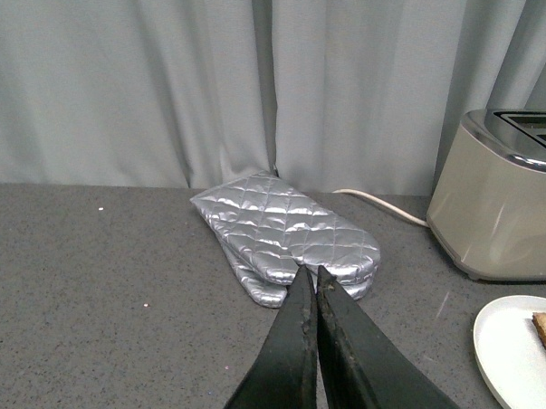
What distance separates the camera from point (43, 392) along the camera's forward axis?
1.092 feet

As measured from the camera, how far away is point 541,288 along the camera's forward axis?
1.533 feet

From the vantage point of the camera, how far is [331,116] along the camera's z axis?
0.559 metres

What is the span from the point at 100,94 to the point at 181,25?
0.162 m

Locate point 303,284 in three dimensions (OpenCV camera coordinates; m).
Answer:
(0.007, 0.019, 0.087)

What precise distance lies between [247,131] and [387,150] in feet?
0.747

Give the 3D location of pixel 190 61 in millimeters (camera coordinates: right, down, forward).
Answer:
(-120, -207, 527)

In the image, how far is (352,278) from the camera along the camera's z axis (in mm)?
420

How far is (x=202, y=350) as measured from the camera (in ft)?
1.230

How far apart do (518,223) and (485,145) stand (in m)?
0.098

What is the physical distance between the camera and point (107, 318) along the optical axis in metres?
0.403

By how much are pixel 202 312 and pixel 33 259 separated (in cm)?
25.2

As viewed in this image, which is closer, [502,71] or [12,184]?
[502,71]

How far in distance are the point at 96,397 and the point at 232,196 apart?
0.305m

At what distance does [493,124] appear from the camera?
1.459 feet

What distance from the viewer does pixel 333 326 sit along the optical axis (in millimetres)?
75

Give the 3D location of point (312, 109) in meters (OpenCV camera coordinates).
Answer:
(0.059, -0.141, 0.538)

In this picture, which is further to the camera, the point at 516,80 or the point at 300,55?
the point at 516,80

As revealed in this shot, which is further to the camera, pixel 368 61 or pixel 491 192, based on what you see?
pixel 368 61

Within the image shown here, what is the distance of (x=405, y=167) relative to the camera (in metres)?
0.604

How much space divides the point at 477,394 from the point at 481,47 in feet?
1.449

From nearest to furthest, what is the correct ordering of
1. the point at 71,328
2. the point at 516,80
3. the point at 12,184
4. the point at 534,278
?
the point at 71,328 < the point at 534,278 < the point at 516,80 < the point at 12,184

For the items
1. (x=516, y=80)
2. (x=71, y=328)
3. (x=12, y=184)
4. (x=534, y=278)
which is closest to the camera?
(x=71, y=328)
